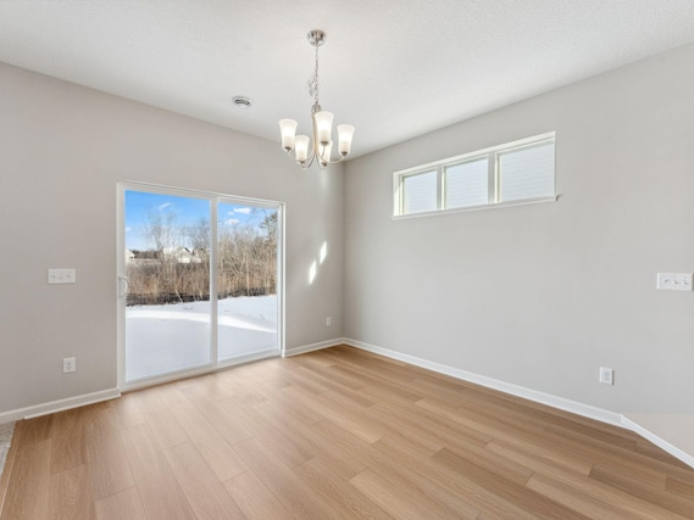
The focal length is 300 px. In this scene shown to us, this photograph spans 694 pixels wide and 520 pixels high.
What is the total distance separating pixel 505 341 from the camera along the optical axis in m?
3.14

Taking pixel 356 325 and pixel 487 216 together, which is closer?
pixel 487 216

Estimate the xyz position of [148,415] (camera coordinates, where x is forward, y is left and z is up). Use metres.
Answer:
(2.53, 1.69, -1.32)

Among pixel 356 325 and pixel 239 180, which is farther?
pixel 356 325

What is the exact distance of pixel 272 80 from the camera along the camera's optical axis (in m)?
2.65

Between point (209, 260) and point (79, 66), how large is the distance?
2.01 meters

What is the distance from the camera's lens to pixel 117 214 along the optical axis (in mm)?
2924

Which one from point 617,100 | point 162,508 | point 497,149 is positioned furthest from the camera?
point 497,149

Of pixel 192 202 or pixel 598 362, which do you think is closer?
pixel 598 362

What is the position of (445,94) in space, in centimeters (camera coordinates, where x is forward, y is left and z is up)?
(290, -93, 157)

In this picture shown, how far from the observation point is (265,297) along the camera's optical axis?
4094mm

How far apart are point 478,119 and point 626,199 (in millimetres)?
1564

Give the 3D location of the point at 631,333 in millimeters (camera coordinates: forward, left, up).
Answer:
(2474, -2244, -581)

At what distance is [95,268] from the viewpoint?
2.77m

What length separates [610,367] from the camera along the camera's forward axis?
101 inches

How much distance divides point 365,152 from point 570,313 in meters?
3.19

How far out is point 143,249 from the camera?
122 inches

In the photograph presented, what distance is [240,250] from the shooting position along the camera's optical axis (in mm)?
3831

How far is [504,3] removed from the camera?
1872 millimetres

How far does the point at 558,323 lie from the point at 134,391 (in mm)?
4126

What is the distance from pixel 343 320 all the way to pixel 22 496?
12.2 feet

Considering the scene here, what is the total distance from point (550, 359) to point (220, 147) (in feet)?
13.5

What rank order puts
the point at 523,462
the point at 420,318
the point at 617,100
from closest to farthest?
the point at 523,462
the point at 617,100
the point at 420,318
